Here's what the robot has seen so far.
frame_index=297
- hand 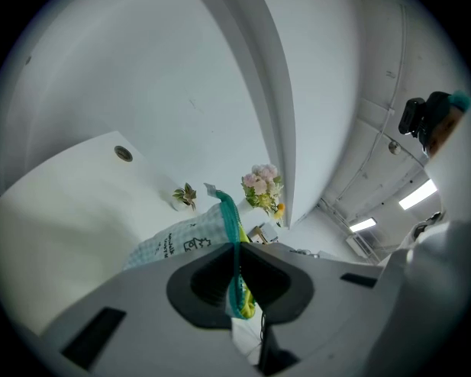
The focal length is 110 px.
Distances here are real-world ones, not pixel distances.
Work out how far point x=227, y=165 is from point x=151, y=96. 56.9 cm.
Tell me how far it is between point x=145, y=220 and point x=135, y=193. 7.7 cm.
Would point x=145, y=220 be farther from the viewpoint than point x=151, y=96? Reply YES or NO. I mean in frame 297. NO.
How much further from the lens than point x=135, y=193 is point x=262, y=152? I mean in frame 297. 60.7 cm.
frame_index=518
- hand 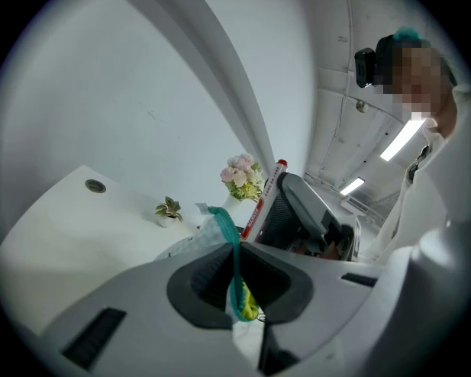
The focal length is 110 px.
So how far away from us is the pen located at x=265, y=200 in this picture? 12.0 cm.
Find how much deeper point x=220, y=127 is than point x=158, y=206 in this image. 36.2 cm.
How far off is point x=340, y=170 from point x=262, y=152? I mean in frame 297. 280.4 cm.
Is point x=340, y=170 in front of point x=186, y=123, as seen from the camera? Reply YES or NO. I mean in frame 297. NO.
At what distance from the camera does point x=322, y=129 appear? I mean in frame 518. 207.5 cm.
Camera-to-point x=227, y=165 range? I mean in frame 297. 76.6 cm.
